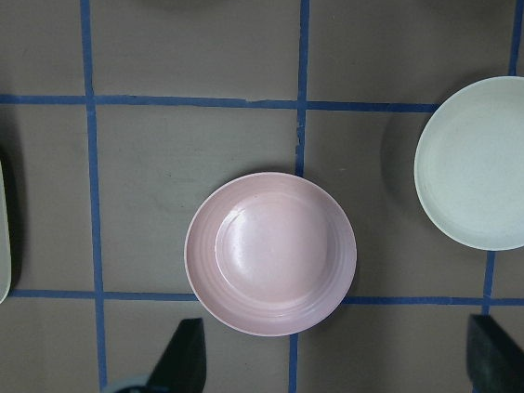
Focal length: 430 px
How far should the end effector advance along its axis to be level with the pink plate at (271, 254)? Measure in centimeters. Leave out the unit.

35.9

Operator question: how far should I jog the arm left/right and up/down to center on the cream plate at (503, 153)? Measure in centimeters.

22.6 right, then 3.9 up

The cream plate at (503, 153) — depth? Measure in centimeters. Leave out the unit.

51.1

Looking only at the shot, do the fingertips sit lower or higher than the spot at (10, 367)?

higher

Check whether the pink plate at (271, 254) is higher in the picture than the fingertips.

yes

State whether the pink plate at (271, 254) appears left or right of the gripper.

left

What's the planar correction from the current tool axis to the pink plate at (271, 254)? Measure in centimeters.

5.0 left, then 8.4 down

